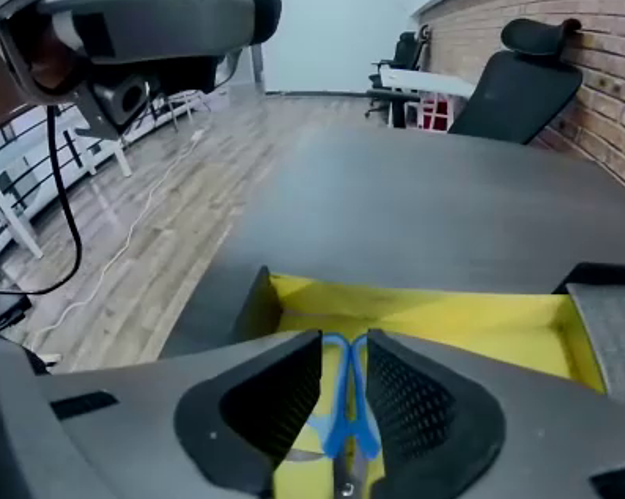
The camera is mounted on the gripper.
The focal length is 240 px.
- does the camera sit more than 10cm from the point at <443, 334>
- yes
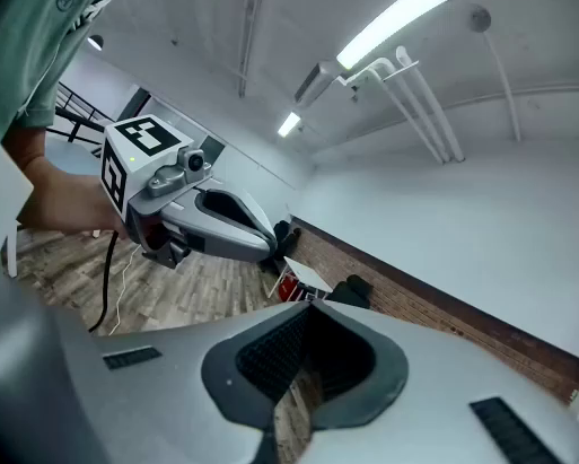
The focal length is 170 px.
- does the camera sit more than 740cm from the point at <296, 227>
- no
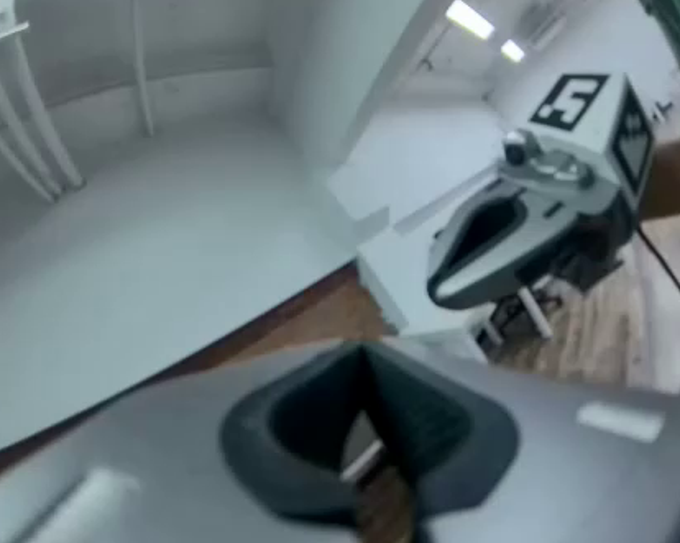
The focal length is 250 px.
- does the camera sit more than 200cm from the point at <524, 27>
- yes
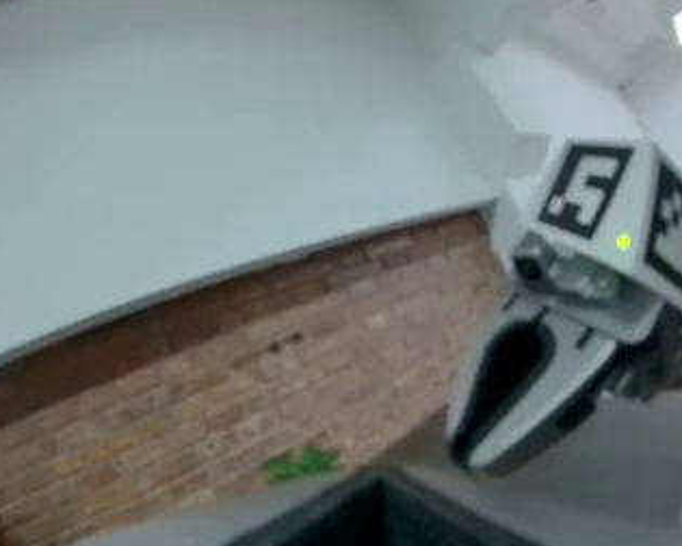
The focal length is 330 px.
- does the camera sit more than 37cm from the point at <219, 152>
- yes
